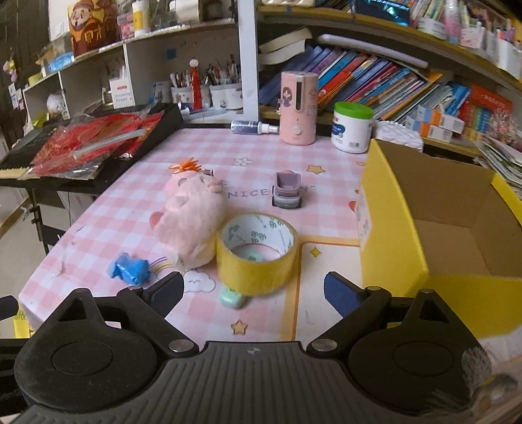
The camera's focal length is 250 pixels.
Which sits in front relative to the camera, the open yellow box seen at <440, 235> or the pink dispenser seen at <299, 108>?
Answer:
open yellow box
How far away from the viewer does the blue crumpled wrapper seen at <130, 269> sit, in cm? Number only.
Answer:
24.8
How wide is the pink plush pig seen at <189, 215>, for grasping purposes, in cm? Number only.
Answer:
6.8
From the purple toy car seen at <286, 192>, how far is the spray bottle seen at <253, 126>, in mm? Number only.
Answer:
303
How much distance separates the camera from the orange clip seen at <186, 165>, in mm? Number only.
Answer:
340
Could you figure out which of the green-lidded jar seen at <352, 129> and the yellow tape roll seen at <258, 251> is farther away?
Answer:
green-lidded jar
